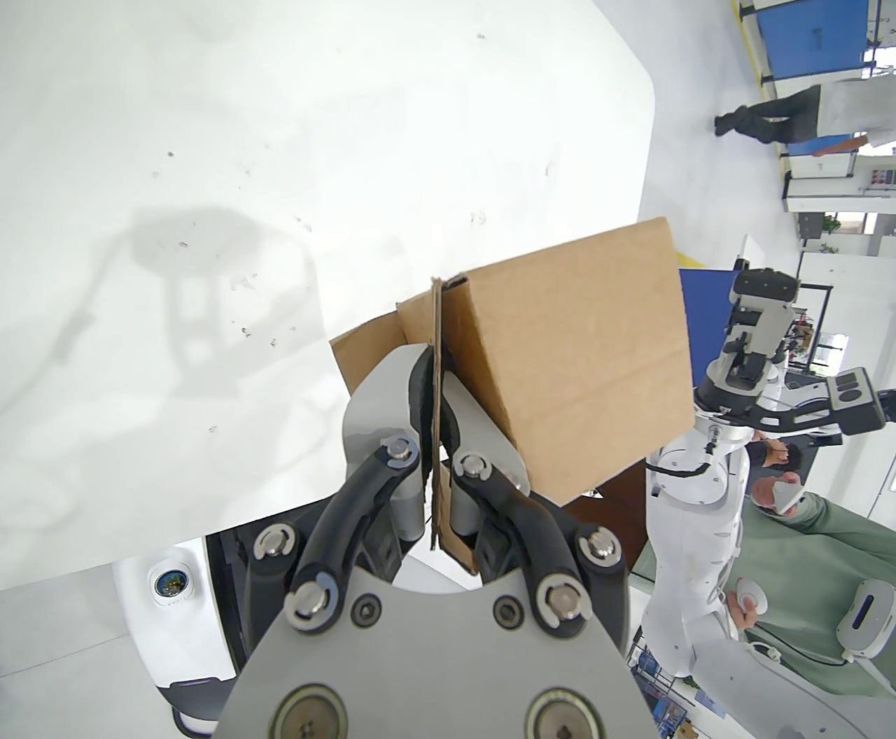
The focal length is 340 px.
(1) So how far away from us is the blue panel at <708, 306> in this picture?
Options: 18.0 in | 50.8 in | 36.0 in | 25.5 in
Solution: 36.0 in
